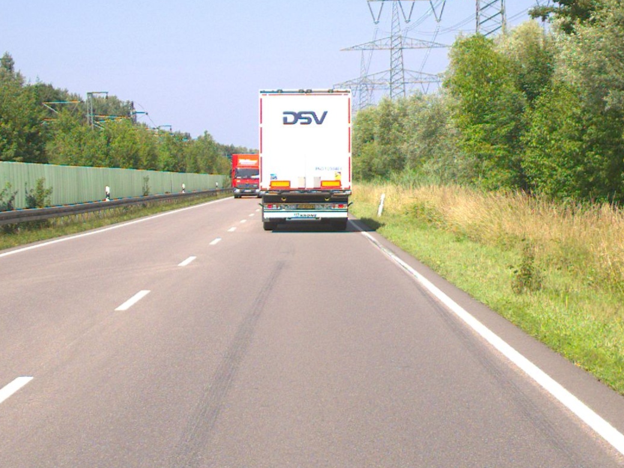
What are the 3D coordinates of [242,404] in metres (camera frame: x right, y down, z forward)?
(-0.46, 1.13, 13.78)

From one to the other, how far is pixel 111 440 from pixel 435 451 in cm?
189

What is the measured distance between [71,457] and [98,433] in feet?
3.16

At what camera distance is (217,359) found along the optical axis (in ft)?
55.5

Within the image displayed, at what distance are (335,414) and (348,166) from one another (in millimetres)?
43177

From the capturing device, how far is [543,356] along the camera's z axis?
56.9ft

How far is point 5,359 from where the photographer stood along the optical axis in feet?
56.3

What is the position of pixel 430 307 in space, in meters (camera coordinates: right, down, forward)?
(1.37, 0.84, 23.90)

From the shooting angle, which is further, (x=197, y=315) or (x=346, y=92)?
(x=346, y=92)

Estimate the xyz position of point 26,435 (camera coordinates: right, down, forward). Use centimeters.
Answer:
(-167, 117, 1206)

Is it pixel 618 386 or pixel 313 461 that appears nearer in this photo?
pixel 313 461

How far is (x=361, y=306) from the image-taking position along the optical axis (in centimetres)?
2408

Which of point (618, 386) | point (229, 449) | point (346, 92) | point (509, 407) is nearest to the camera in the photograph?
point (229, 449)

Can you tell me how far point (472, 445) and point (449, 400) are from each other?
228 centimetres

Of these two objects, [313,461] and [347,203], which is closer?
[313,461]

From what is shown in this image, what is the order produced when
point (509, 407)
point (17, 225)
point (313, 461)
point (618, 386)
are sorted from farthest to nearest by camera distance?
1. point (17, 225)
2. point (618, 386)
3. point (509, 407)
4. point (313, 461)

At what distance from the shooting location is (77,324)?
21.0m

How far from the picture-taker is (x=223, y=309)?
23.3 m

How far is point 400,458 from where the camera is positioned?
434 inches

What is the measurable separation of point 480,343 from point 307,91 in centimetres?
3778

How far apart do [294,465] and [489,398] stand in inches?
142

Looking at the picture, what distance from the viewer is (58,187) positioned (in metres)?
57.0

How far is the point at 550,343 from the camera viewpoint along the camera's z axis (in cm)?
1859
